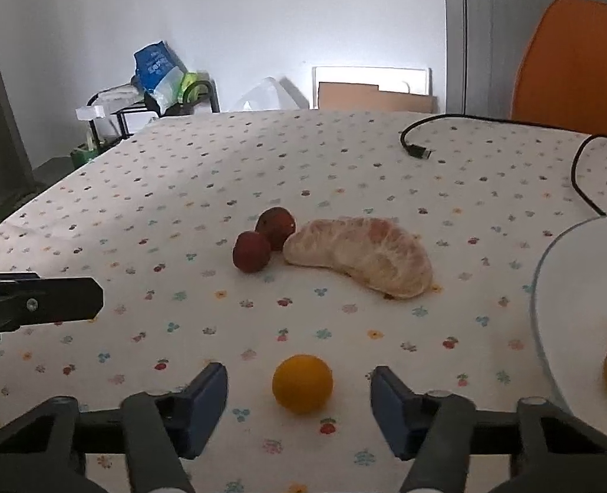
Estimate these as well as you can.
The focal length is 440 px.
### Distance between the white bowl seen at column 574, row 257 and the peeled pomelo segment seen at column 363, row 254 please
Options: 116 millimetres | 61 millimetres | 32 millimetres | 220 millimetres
116 millimetres

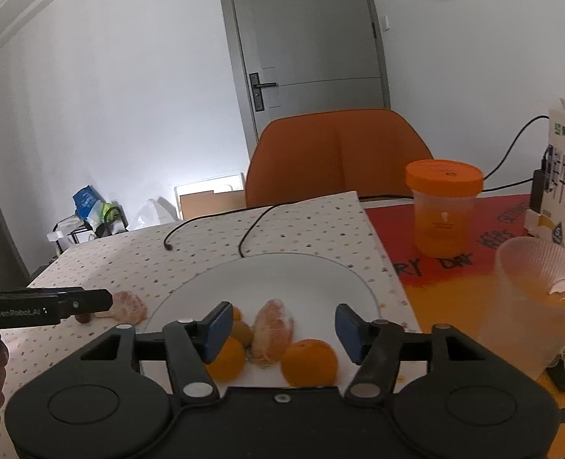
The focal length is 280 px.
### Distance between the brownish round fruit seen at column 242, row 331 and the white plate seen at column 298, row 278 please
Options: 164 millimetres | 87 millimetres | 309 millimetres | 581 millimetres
87 millimetres

